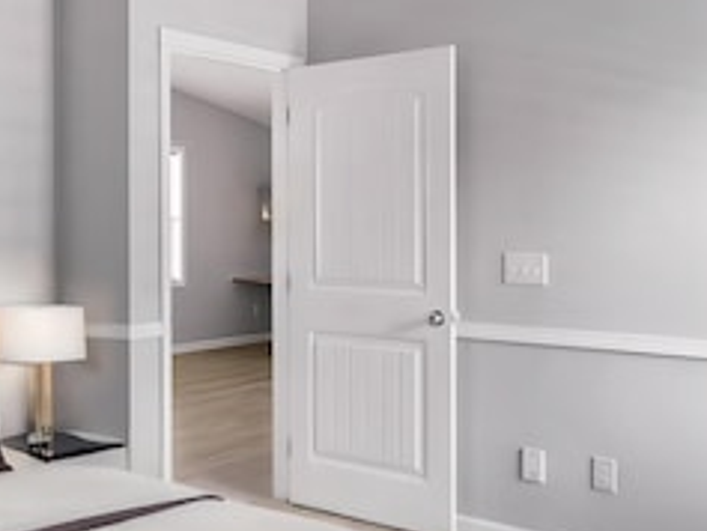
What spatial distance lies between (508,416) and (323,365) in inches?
32.3

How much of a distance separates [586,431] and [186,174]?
20.3 ft

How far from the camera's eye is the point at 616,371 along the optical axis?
3.70 m

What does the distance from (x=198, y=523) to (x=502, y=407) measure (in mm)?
2002

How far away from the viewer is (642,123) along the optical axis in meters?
3.61

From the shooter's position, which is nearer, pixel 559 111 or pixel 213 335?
pixel 559 111

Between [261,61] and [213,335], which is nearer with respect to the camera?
[261,61]

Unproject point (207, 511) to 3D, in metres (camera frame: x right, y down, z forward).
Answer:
(-0.37, 0.61, 2.33)

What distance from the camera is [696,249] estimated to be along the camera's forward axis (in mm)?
3529

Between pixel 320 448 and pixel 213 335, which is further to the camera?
pixel 213 335

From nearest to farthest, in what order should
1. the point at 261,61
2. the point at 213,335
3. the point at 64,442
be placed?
the point at 64,442 → the point at 261,61 → the point at 213,335

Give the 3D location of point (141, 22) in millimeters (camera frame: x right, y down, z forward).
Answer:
(-853, -974, 3657)

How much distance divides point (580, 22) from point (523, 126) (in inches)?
17.4

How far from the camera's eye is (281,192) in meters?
4.31

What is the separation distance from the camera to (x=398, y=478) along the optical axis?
160 inches

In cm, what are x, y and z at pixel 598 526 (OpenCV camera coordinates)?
(89, 98, 377)

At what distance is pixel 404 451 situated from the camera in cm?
403

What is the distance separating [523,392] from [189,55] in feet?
6.32

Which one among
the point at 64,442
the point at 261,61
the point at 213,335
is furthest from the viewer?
the point at 213,335

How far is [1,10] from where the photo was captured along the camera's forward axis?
3.62 metres

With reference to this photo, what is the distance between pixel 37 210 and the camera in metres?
3.80

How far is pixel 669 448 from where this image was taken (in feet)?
11.9

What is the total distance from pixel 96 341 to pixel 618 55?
231cm
